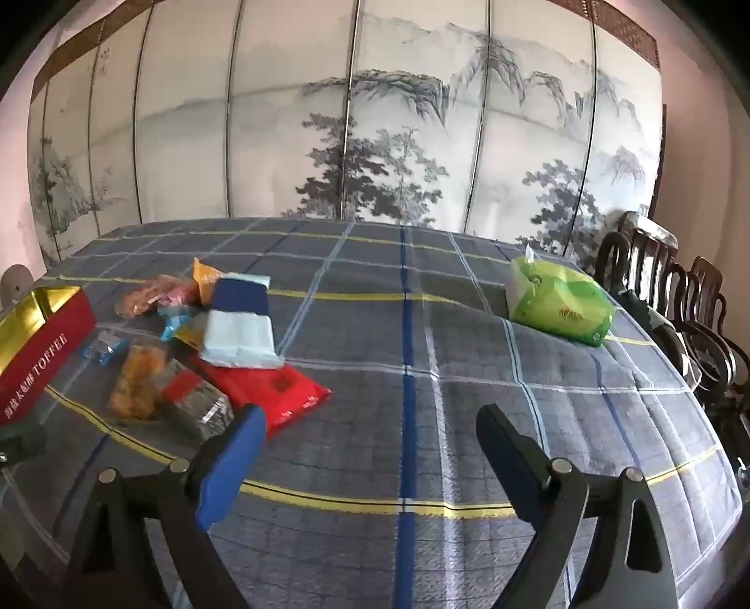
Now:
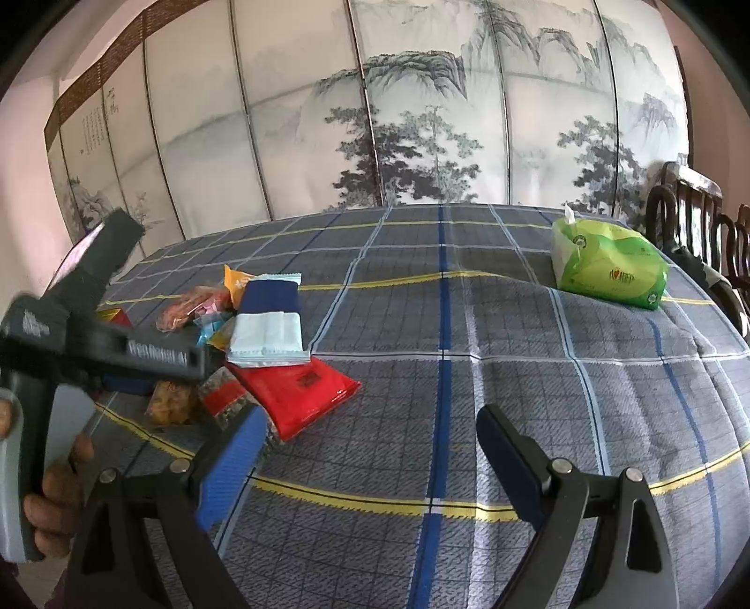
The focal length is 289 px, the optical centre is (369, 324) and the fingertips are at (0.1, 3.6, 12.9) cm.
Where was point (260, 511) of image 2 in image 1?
[239, 512]
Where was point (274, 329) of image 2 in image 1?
[248, 330]
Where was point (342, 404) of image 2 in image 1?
[313, 410]
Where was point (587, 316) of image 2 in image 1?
[536, 347]
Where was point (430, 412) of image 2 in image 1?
[397, 421]
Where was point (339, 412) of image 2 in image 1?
[309, 416]
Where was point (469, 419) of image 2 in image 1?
[433, 428]
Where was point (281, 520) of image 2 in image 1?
[261, 520]
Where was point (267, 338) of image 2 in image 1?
[242, 339]
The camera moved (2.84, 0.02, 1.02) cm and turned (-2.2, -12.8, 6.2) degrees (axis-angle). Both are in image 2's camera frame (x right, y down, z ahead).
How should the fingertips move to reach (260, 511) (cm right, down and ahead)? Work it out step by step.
Same point in image 1: (239, 512)
Lens distortion: large, but it mostly cancels out here
With the camera's turn undone = (239, 512) rotated by (2.2, 12.8, -6.2) degrees = (331, 494)
Shift in x = 331 - 260 = 71 px
Pixels from centre = 331 - 369 = -38 px
Depth = (focal length * move right - pixels from centre * move ahead) / shift = (289 * 2.84 - (-38) * 1.02) / 71 = (820.76 - (-38.76)) / 71 = 859.52 / 71 = 12.1 cm
Right of the camera: about -5.7 cm
Down from the camera: about 9.9 cm
Offset = (right, down, depth) - fingertips = (-5.7, 9.9, 12.1) - (0.1, 3.6, 12.9) = (-5.8, 6.3, -0.8) cm
Between the fingers? no
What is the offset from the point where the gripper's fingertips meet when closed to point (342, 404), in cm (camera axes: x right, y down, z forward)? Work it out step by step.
Same point in image 1: (313, 410)
Lens distortion: small
With the camera's turn undone = (313, 410) rotated by (2.2, 12.8, -6.2) degrees = (387, 399)
Shift in x = 387 - 342 = 45 px
Pixels from centre = 387 - 369 = 18 px
Depth = (focal length * move right - pixels from centre * move ahead) / shift = (289 * 2.84 - 18 * 1.02) / 45 = (820.76 - 18.36) / 45 = 802.4 / 45 = 17.8 cm
Right of the camera: about -1.7 cm
Down from the camera: about 5.1 cm
Offset = (right, down, depth) - fingertips = (-1.7, 5.1, 17.8) - (0.1, 3.6, 12.9) = (-1.8, 1.5, 4.9) cm
Between the fingers? no
